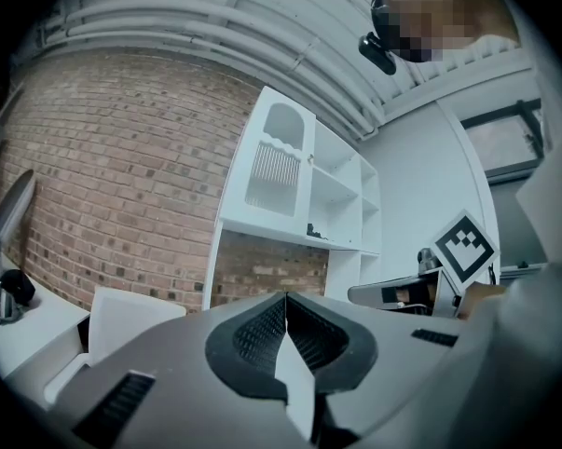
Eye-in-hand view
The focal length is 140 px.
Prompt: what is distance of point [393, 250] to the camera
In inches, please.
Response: around 39.3 in

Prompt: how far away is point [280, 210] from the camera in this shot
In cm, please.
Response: around 46.8 cm

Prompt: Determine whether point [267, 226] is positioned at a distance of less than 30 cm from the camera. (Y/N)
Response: N

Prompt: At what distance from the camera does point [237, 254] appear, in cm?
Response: around 67.6 cm

